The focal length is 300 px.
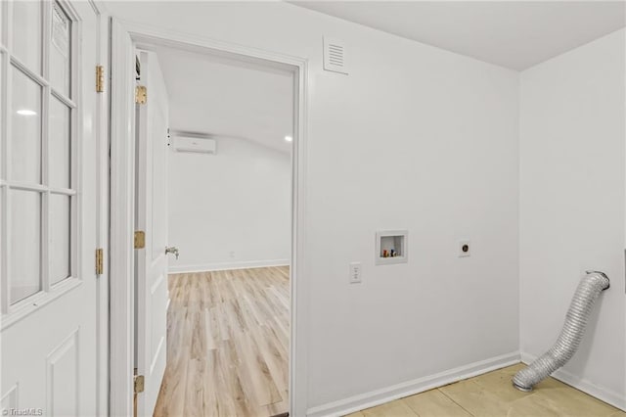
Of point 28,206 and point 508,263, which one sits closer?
point 28,206

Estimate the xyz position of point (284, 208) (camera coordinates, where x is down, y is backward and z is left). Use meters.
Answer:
(-0.01, -6.63, 0.63)

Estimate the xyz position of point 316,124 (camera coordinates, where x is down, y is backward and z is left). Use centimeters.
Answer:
(-49, -178, -2)

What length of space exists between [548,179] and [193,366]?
123 inches

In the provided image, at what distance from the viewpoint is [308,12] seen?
69.4 inches

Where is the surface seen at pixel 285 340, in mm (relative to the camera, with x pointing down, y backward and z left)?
(1284, -2967, 272)

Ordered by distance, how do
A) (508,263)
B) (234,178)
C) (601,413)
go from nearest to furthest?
(601,413)
(508,263)
(234,178)

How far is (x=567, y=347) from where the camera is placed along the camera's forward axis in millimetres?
1996

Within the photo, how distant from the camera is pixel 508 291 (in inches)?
96.7

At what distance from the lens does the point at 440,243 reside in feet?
7.11

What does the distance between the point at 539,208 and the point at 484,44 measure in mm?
1313

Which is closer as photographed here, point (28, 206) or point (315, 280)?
point (28, 206)

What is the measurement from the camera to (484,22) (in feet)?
6.09

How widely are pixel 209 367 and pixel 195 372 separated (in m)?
0.12

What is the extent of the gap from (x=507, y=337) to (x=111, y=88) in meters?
3.13

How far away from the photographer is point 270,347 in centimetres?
280

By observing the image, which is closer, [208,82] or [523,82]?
[523,82]

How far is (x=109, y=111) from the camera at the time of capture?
4.51 ft

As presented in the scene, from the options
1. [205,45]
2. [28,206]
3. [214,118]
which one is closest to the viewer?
[28,206]

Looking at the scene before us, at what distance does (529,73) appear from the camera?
96.8 inches

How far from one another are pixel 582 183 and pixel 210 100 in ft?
12.3

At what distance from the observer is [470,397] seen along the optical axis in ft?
6.57

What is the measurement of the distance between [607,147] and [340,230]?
1.87 m
